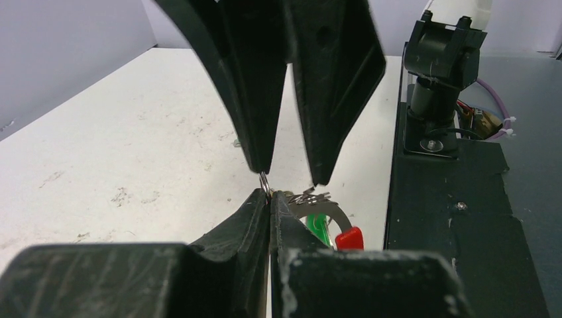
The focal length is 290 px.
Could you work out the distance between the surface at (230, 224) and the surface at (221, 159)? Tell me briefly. From the surface at (230, 224) to the surface at (221, 159) it is 35.3 cm.
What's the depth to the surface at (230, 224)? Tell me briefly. The range from the camera to the surface at (230, 224) is 9.5 cm.
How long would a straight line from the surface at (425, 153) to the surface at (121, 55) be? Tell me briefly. distance from the surface at (425, 153) to the surface at (121, 55) is roughly 82.7 cm
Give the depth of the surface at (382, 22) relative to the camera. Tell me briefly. The surface at (382, 22) has a depth from the camera of 66.7 cm.
